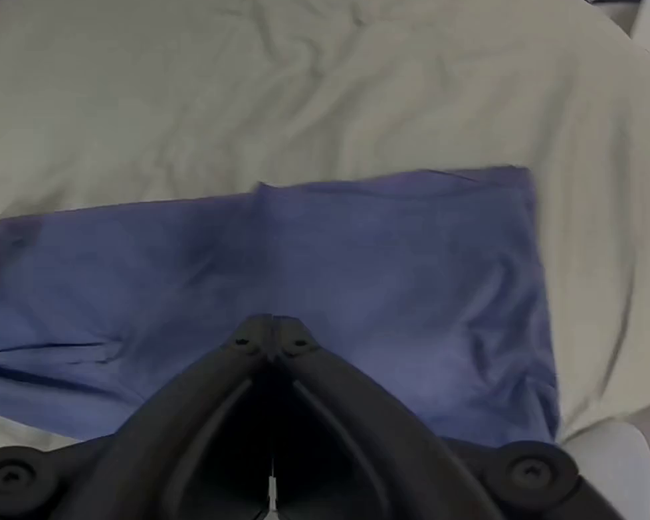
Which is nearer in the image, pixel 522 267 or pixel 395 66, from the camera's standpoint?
pixel 522 267

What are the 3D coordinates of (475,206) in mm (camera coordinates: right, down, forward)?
(93, -29, 223)

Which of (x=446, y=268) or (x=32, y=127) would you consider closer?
(x=446, y=268)

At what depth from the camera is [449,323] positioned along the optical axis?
0.598 ft

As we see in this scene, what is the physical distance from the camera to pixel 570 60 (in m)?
0.285

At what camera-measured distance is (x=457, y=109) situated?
27.1cm

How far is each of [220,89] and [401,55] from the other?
0.558 ft

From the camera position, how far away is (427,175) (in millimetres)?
239

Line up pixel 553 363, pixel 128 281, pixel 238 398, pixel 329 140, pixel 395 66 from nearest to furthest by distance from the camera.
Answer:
pixel 238 398 < pixel 553 363 < pixel 128 281 < pixel 329 140 < pixel 395 66

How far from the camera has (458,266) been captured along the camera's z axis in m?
0.200

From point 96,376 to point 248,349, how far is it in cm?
15.1

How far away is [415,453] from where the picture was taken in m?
0.060

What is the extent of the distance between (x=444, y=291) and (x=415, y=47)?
0.239 metres

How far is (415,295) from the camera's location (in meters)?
0.194

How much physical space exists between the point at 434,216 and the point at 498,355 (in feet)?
0.293

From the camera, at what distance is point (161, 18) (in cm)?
38.6

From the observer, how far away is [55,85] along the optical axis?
0.349 meters

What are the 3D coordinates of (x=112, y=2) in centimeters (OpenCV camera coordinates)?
(-34.2, -40.4, 44.1)

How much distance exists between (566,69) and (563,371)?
0.267 meters

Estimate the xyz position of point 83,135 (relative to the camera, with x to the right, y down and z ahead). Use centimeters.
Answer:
(-23.3, -11.1, 30.0)

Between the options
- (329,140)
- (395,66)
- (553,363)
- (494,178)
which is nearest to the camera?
(553,363)

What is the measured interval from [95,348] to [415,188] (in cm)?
21.6

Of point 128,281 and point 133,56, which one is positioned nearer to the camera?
point 128,281
